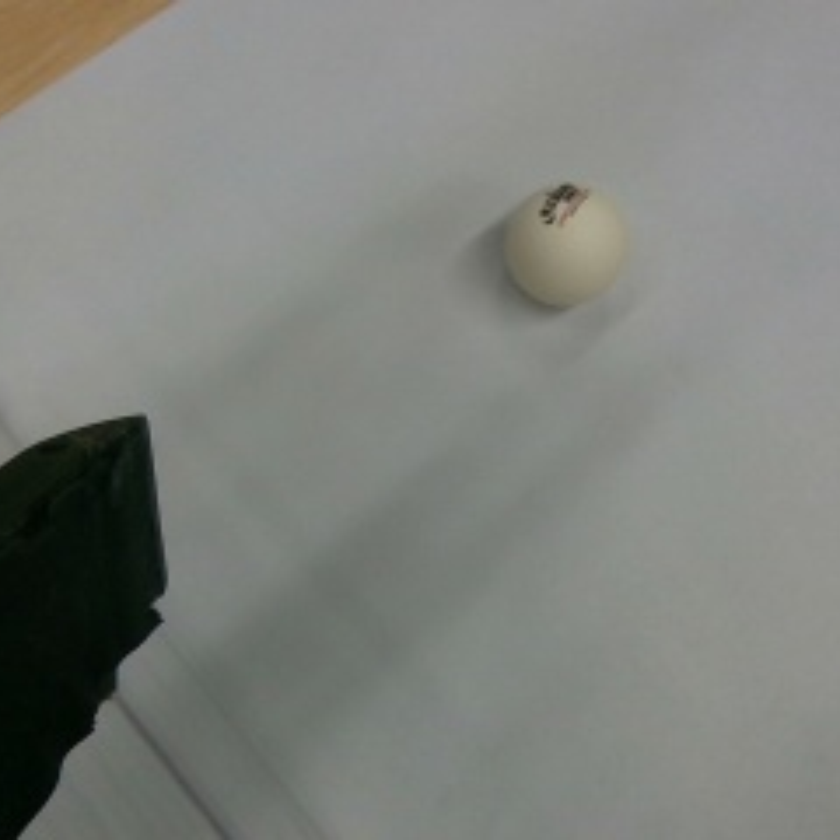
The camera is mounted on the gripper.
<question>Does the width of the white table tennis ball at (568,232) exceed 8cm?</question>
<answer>No.</answer>
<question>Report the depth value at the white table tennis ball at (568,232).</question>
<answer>~23.5cm.</answer>
